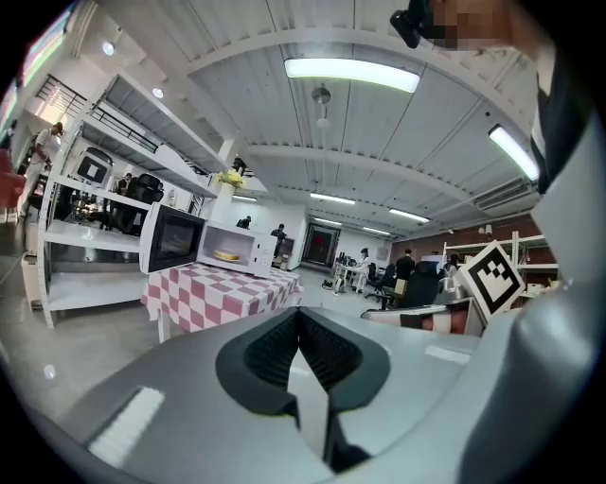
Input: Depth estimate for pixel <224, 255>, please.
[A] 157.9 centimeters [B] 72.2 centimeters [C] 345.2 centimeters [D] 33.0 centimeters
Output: B
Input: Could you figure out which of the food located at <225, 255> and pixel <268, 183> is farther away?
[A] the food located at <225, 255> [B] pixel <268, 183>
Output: B
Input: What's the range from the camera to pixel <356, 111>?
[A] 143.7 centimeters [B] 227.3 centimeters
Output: A
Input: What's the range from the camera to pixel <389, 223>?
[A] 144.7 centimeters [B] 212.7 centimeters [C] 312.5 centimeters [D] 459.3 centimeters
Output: D
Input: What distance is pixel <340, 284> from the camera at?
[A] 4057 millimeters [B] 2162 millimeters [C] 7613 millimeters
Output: A
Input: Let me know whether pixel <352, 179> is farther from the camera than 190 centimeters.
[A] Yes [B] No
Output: A
